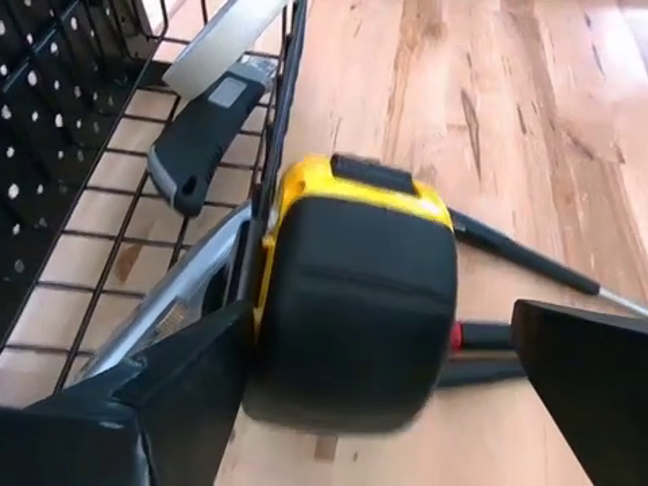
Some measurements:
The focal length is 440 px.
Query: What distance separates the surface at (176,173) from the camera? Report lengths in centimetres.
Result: It's about 23.3 centimetres away.
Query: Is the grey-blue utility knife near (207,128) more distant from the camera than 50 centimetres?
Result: nope
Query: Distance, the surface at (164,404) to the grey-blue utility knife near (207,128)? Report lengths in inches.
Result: 8.2 inches
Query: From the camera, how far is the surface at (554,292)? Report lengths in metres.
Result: I'd say 0.245 metres.
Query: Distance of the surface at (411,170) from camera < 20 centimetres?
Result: nope
